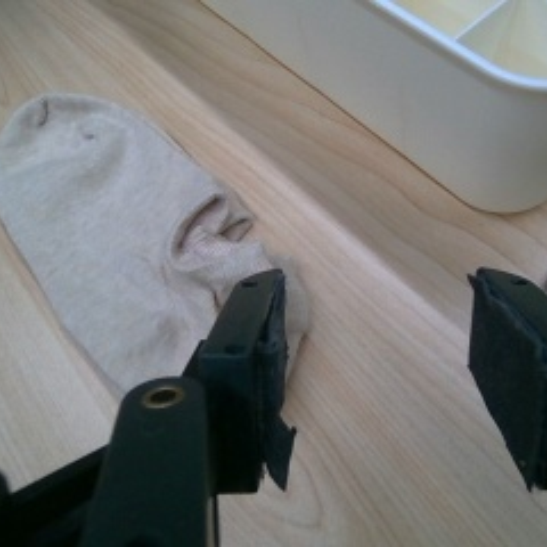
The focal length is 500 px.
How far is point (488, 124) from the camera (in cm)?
15.1
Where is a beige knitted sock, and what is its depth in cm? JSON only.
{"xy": [124, 222], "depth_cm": 22.0}
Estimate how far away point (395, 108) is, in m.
0.189
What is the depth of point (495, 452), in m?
0.163
